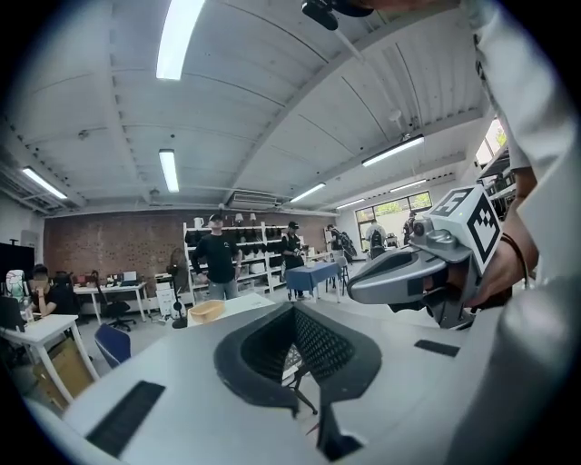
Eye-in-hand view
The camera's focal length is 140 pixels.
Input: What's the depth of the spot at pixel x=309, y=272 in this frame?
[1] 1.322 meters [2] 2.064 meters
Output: [2]
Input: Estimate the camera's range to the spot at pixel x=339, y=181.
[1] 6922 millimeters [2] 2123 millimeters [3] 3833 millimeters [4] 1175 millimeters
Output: [3]
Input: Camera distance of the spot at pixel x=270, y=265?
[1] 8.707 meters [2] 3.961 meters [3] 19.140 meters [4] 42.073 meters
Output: [2]
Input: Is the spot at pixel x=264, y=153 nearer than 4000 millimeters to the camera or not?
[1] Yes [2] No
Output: [1]
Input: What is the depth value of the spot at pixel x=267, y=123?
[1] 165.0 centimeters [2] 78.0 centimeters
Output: [1]
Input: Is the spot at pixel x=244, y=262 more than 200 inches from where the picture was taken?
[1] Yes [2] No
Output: [2]
